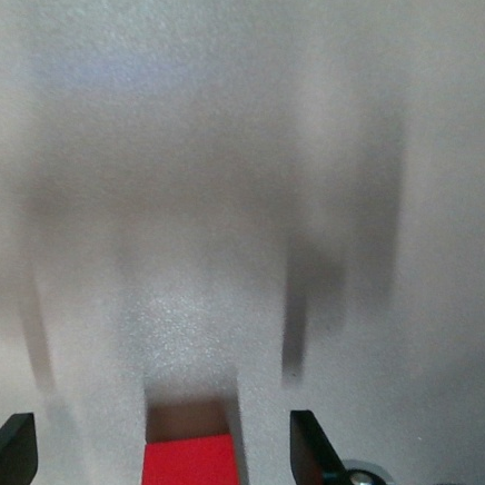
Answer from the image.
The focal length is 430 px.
The gap between the jaw tips and the red cube at (x=187, y=477) is about 2.3 centimetres.
